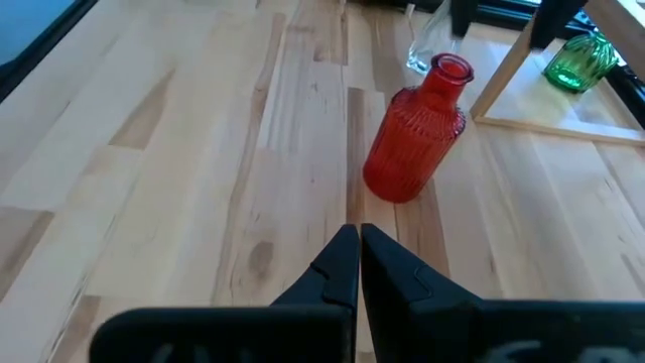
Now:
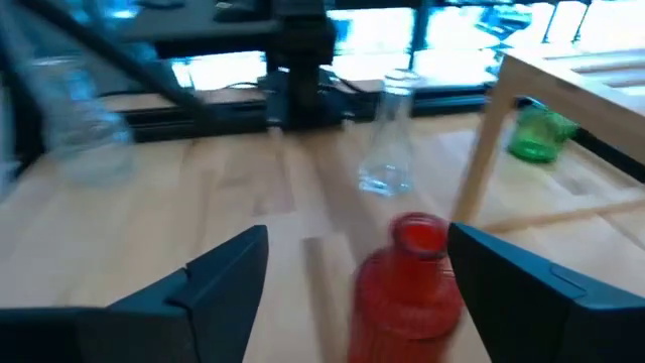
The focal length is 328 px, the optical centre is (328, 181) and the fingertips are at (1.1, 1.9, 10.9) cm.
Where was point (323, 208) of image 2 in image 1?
[370, 69]
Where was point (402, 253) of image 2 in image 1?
[437, 78]
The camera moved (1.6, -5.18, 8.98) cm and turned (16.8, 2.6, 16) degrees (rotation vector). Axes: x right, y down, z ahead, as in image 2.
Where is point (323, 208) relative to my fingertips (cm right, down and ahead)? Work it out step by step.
Match in image 1: (370, 69)
Lens distortion: small
With the camera's turn undone = (370, 69) rotated by (-16.8, -2.6, -16) degrees = (335, 164)
Parallax in y = 164 − 208 = -44 px
Pixels from centre = 164 − 181 = -17 px
Depth = (focal length × move down − pixels from centre × move ahead) / parallax = (328 × (-5.18) − (-17) × 8.98) / (-44) = (-1699.04 − (-152.66)) / (-44) = -1546.38 / (-44) = 35.1 cm
Right of the camera = (x − centre x) × depth / focal length = (323 − 328) × 35.1 / 328 = -0.5 cm
Down from the camera = (y − centre y) × depth / focal length = (208 − 181) × 35.1 / 328 = 2.9 cm
Offset = (right, down, depth) − fingertips = (-0.5, 2.9, 35.1) − (1.1, 1.9, 10.9) = (-1.6, 1.0, 24.2) cm
Between the fingers? no
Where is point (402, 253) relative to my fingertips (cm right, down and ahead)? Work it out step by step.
Match in image 1: (437, 78)
Lens distortion: small
With the camera's turn undone = (437, 78) rotated by (-16.8, -2.6, -16) degrees = (398, 155)
Parallax in y = 155 − 253 = -98 px
Pixels from centre = 155 − 181 = -26 px
Depth = (focal length × move down − pixels from centre × move ahead) / parallax = (328 × (-5.18) − (-26) × 8.98) / (-98) = (-1699.04 − (-233.48)) / (-98) = -1465.56 / (-98) = 15.0 cm
Right of the camera = (x − centre x) × depth / focal length = (402 − 328) × 15.0 / 328 = 3.4 cm
Down from the camera = (y − centre y) × depth / focal length = (253 − 181) × 15.0 / 328 = 3.3 cm
Offset = (right, down, depth) − fingertips = (3.4, 3.3, 15.0) − (1.1, 1.9, 10.9) = (2.3, 1.4, 4.1) cm
Between the fingers? no
